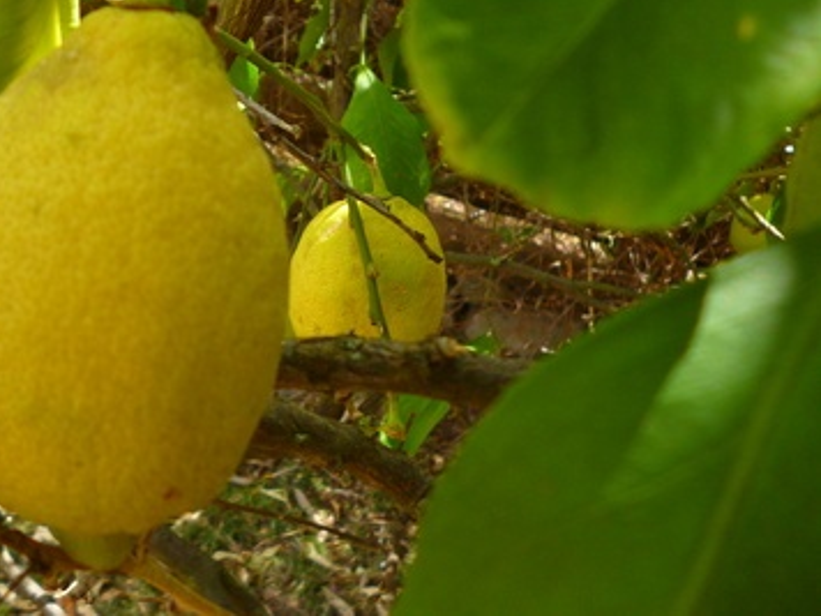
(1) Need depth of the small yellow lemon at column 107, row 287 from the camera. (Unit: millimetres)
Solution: 208 millimetres
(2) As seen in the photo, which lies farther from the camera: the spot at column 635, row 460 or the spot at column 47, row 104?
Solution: The spot at column 47, row 104
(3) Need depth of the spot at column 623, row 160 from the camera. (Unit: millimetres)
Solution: 193 millimetres
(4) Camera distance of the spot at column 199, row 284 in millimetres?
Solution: 210 millimetres
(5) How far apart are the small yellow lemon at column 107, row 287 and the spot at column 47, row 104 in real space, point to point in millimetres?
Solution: 38 millimetres
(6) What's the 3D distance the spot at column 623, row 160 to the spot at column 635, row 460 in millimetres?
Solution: 47 millimetres
